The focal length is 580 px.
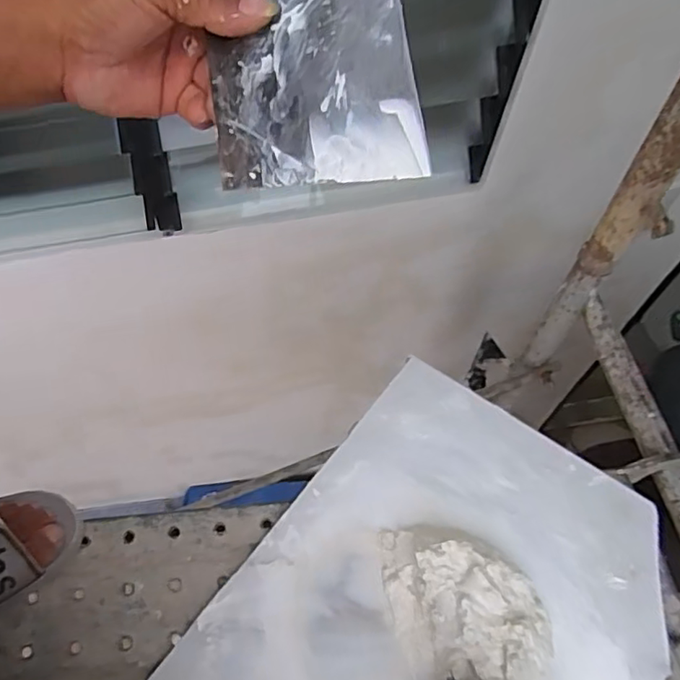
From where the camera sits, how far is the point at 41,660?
53.0 centimetres

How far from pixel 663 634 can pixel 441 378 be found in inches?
12.29

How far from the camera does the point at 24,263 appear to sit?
106.3 cm

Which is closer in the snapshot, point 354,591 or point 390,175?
point 390,175

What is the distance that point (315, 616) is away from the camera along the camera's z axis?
22.17 inches

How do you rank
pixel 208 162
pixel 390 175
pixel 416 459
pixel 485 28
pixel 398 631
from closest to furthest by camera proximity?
pixel 390 175
pixel 398 631
pixel 416 459
pixel 485 28
pixel 208 162

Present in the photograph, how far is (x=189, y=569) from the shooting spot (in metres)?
0.587

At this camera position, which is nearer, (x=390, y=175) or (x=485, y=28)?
(x=390, y=175)

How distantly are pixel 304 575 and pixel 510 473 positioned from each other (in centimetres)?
24.6

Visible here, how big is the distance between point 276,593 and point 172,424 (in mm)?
1306

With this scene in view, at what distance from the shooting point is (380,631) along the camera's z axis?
559 millimetres

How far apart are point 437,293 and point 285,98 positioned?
47.02 inches

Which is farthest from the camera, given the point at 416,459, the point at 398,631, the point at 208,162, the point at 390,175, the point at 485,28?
the point at 208,162

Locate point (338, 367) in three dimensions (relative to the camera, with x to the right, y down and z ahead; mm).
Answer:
(-18, 84, 1788)

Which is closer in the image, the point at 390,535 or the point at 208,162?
the point at 390,535

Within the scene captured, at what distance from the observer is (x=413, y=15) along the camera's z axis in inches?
35.23

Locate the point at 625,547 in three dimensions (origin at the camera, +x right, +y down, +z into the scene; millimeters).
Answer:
(273, 205, 624)

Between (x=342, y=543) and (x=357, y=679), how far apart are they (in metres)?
0.122

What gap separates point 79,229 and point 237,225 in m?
0.308

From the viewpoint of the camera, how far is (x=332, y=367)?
1.783 metres

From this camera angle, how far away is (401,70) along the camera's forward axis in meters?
0.276

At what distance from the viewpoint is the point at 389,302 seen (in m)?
1.460

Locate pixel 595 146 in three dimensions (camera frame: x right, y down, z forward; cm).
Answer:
(49.8, -38.9, 127.4)
